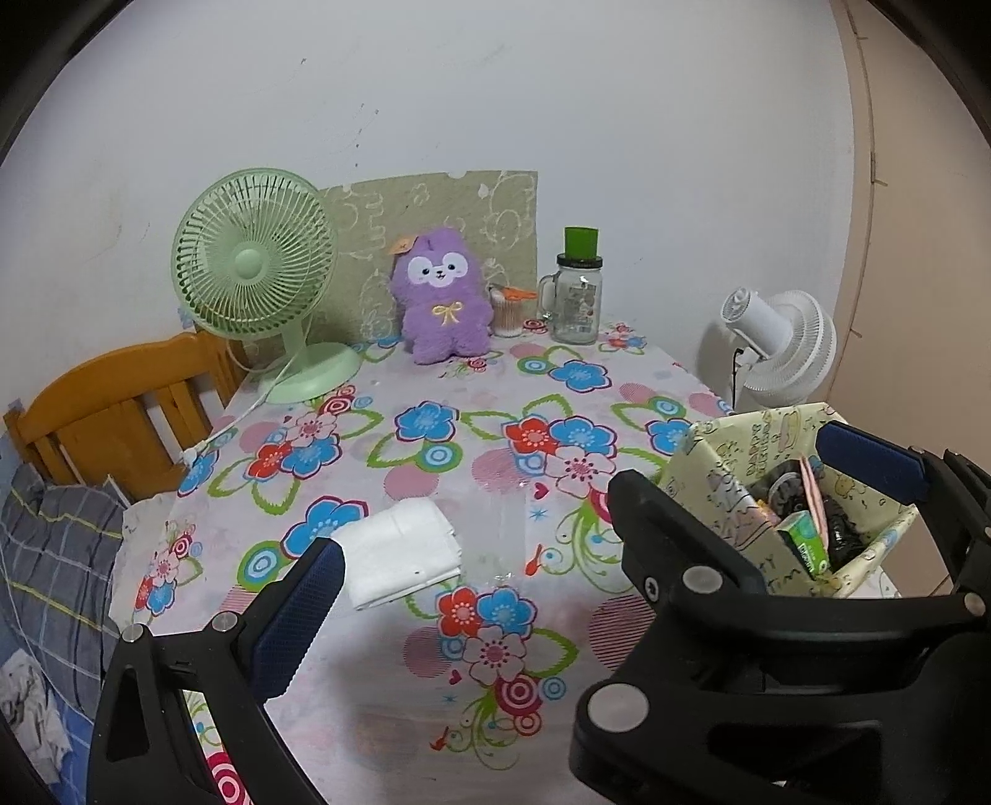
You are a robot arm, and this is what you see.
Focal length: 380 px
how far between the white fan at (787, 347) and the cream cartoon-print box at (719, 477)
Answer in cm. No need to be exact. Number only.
68
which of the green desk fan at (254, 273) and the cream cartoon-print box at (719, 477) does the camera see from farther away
green desk fan
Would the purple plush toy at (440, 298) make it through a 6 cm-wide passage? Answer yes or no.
No
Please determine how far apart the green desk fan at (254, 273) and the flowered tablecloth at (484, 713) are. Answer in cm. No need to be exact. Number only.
47
